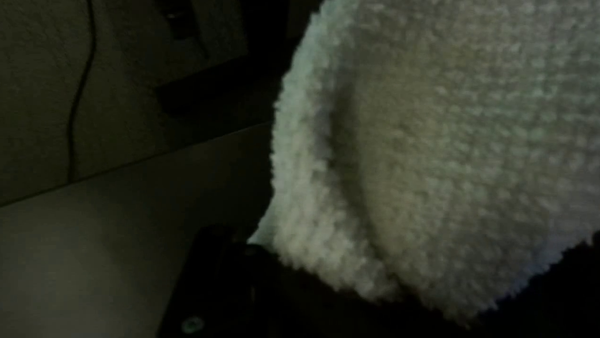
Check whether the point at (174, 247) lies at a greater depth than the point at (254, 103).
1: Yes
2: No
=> 2
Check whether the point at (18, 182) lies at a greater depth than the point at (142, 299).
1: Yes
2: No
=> 1
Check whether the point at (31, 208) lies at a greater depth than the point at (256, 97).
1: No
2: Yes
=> 1
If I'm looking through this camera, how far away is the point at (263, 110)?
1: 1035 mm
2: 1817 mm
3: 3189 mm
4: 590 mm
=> 1
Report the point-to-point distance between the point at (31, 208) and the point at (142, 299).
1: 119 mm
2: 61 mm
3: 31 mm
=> 1
